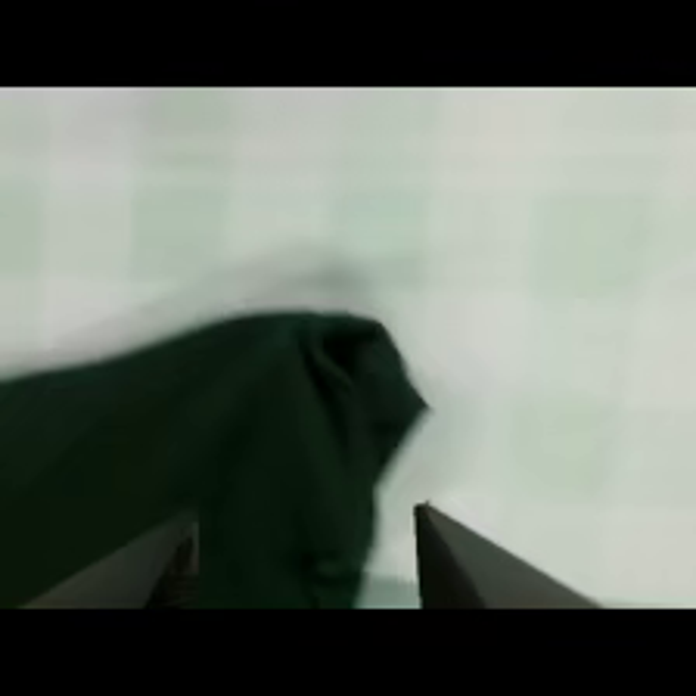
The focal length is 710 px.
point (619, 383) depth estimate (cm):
26.2
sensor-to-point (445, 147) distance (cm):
26.2
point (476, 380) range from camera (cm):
27.0
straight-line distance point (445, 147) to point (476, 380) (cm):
8.7
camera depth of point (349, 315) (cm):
27.4
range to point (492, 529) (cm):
27.7
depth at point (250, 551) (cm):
28.8
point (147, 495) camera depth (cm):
29.2
